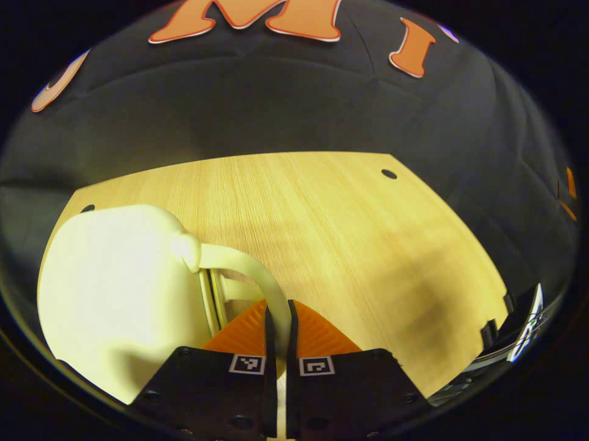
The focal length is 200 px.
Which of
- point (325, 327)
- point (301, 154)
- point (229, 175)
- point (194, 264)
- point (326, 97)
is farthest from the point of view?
point (301, 154)

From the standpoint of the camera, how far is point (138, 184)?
1.385 feet

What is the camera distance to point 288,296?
0.28 m

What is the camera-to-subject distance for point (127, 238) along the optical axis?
0.350ft

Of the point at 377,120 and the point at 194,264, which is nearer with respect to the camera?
the point at 194,264

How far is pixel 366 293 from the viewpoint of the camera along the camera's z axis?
11.59 inches

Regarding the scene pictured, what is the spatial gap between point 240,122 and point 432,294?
590 millimetres

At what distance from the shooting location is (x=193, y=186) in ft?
1.43

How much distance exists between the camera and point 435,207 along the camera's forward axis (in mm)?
494

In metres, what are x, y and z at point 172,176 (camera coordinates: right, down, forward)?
(-0.337, -0.141, 0.456)

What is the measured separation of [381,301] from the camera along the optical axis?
28.5cm

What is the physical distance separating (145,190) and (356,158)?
2.149 feet

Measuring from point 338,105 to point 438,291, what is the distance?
21.31 inches

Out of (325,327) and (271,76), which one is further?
(271,76)

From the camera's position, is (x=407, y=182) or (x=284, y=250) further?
(x=407, y=182)

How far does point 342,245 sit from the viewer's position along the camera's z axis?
36.0cm

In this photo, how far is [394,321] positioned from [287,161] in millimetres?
517

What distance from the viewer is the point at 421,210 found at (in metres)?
0.47

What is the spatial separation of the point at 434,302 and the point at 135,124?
29.74 inches

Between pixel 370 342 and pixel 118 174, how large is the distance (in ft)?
2.32

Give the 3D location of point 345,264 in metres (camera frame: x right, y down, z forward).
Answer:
(0.092, 0.088, 0.332)

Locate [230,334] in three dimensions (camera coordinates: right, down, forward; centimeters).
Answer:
(-3.4, 7.2, 8.7)

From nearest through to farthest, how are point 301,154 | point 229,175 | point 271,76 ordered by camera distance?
point 271,76, point 229,175, point 301,154
